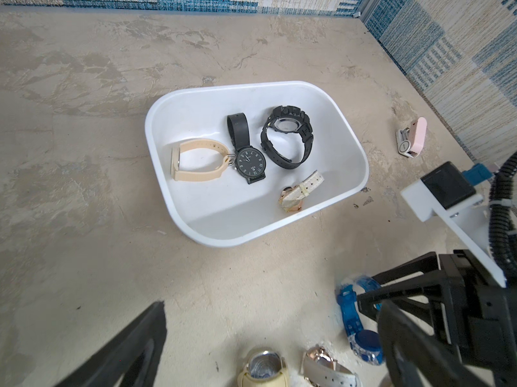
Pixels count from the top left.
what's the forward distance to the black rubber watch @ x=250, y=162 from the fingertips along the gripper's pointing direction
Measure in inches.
8.1 in more.
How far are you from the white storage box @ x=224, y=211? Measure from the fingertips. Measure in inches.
Around 6.7 in, I'd say.
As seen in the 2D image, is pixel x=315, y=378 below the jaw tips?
Yes.
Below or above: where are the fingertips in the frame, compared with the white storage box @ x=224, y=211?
In the frame, the fingertips are below the white storage box @ x=224, y=211.
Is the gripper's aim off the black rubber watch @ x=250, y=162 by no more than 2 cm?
no
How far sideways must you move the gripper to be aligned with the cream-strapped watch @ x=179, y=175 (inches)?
Close to 3.9 in left.
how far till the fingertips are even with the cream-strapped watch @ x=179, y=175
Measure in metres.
That'd be 0.147 m.
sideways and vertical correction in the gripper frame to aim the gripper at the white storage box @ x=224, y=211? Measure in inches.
The gripper should go 2.2 in left and 2.0 in down.
